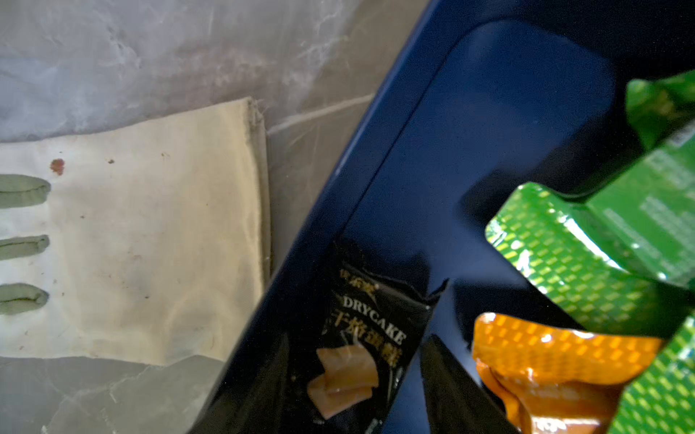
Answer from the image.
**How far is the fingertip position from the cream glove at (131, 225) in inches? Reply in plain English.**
Straight-line range from the fingertips to the cream glove at (131, 225): 5.7 inches.

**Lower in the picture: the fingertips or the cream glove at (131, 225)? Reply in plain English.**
In the picture, the fingertips appear lower than the cream glove at (131, 225).

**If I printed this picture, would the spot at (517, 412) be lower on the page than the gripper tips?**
Yes.

